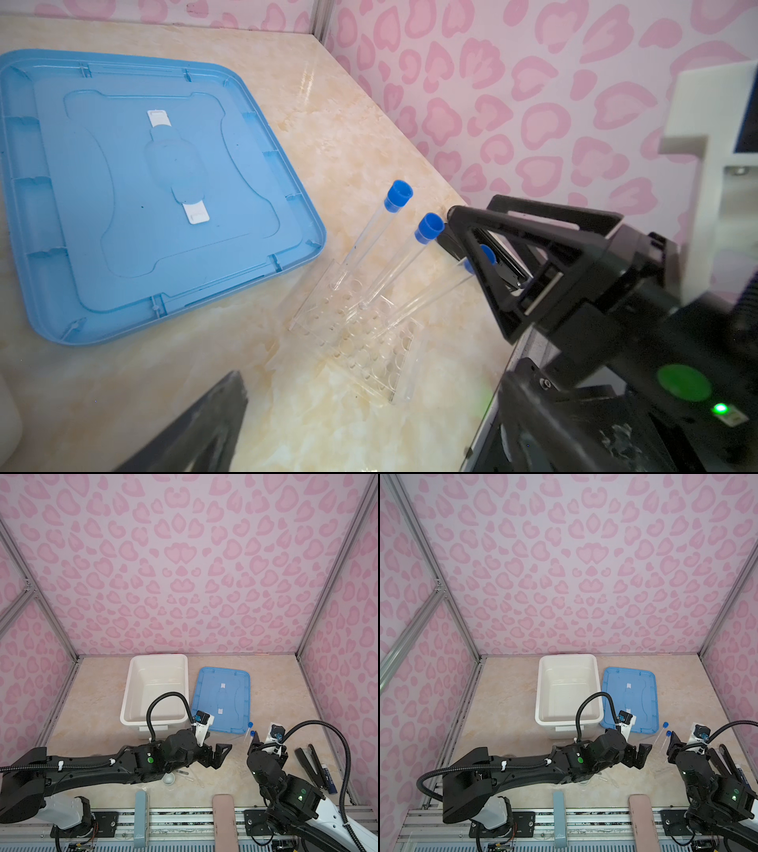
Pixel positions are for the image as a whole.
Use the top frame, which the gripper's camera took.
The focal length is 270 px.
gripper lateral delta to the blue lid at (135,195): Left by 23.3 centimetres.
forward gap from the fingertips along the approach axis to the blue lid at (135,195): 19.8 centimetres.
